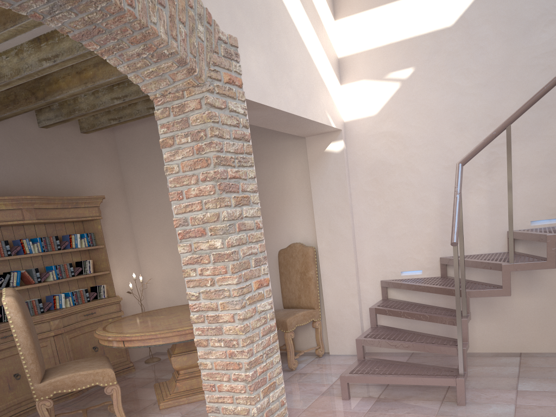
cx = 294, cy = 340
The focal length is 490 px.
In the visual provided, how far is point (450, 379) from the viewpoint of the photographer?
355 cm

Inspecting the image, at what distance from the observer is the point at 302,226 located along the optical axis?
521cm

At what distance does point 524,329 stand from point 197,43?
11.7ft

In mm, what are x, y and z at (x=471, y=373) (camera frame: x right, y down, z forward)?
(1512, 289, 4207)

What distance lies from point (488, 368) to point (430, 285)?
886mm

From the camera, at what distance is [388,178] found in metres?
4.71

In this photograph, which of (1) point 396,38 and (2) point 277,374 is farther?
(1) point 396,38

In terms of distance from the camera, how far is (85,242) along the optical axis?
5296 millimetres

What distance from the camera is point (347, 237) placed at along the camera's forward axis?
16.2ft

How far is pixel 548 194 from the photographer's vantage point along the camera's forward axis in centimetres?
418

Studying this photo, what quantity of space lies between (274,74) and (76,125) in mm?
3045

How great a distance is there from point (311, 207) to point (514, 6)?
2.36 metres

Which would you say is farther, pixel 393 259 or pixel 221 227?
pixel 393 259

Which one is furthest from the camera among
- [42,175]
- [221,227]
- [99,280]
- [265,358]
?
[99,280]

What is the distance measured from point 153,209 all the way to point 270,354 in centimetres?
348

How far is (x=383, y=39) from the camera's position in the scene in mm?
4418

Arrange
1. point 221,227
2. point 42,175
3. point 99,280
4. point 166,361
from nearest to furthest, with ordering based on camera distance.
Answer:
point 221,227 → point 42,175 → point 99,280 → point 166,361

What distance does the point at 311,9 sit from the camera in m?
4.08

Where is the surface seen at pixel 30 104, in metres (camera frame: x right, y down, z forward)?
(-2.31, -2.06, 4.30)

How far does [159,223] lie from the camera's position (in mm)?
6005

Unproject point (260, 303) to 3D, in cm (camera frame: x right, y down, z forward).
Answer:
(-23, -24, 326)

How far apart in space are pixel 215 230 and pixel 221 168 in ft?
1.17

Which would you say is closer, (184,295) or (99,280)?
(99,280)
